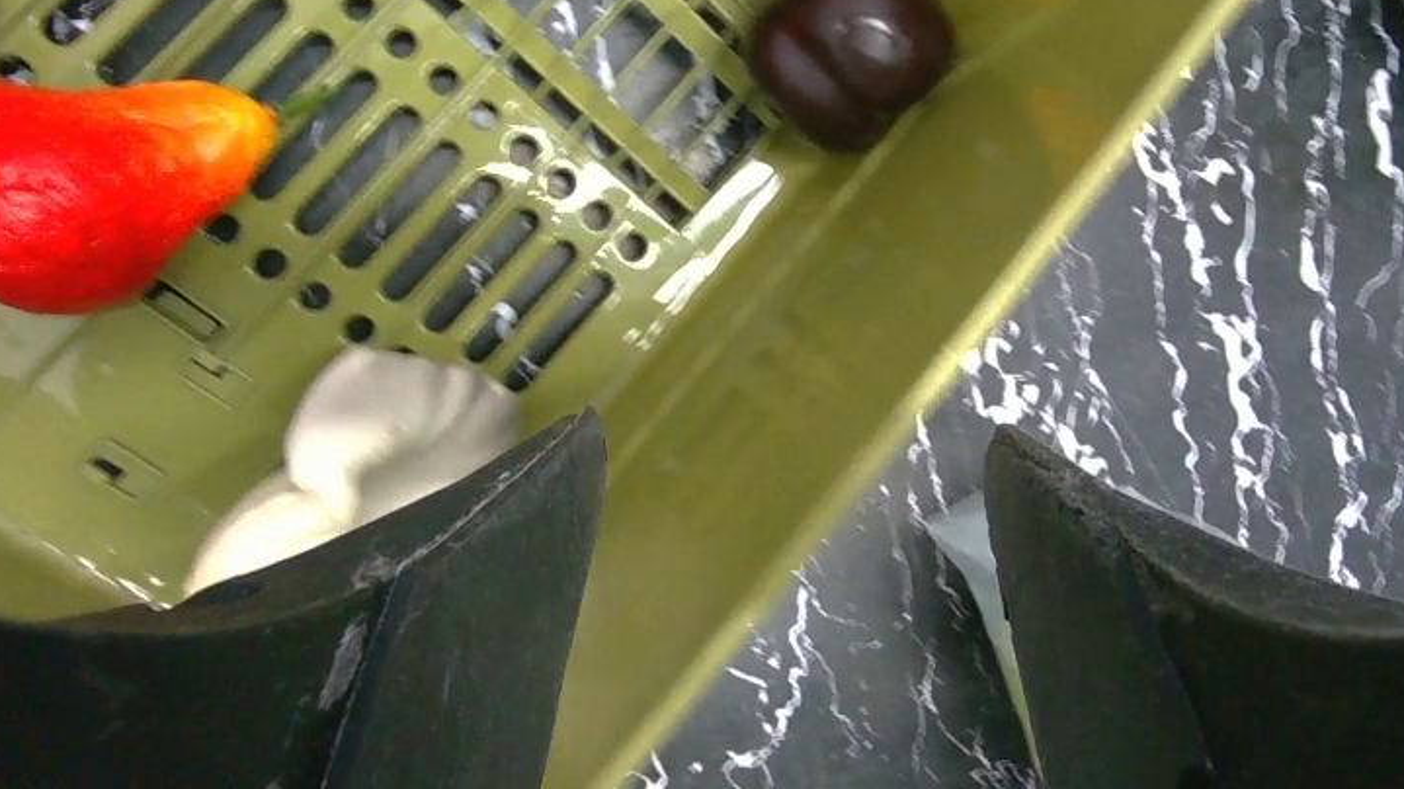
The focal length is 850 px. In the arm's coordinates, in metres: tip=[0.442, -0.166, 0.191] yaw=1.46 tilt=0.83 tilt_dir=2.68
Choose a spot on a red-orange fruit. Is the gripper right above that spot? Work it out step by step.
Red-orange fruit: pixel (108, 188)
Spot straight below the gripper: (641, 335)
Gap right in the picture ≈ -0.134 m
Gap up in the picture ≈ 0.046 m
Picture right, in the arm's axes = (cos(yaw), sin(yaw)) = (cos(1.46), sin(1.46)) = (0.111, 0.994)
Picture up, in the arm's axes = (-sin(yaw), cos(yaw)) = (-0.994, 0.111)
Move = gap right × picture right + gap up × picture up = -0.134 × (0.111, 0.994) + 0.046 × (-0.994, 0.111) = (-0.061, -0.128) m
New position = tip + move = (0.442, -0.166) + (-0.061, -0.128) = (0.381, -0.294) m
Length of the move = √((-0.061)² + (-0.128)²) = 0.142 m
Lined up (within 0.02 m)? 0.142 ≥ 0.02, so no
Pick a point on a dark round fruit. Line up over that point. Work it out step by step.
Dark round fruit: pixel (852, 41)
Spot straight below the gripper: (641, 335)
Gap right in the picture ≈ 0.055 m
Gap up in the picture ≈ 0.092 m
Picture right, in the arm's axes = (cos(yaw), sin(yaw)) = (cos(1.46), sin(1.46)) = (0.111, 0.994)
Picture up, in the arm's axes = (-sin(yaw), cos(yaw)) = (-0.994, 0.111)
Move = gap right × picture right + gap up × picture up = 0.055 × (0.111, 0.994) + 0.092 × (-0.994, 0.111) = (-0.085, 0.065) m
New position = tip + move = (0.442, -0.166) + (-0.085, 0.065) = (0.357, -0.101) m
Length of the move = √((-0.085)² + 0.065²) = 0.107 m
Lined up already (within 0.02 m)? 0.107 ≥ 0.02, so no
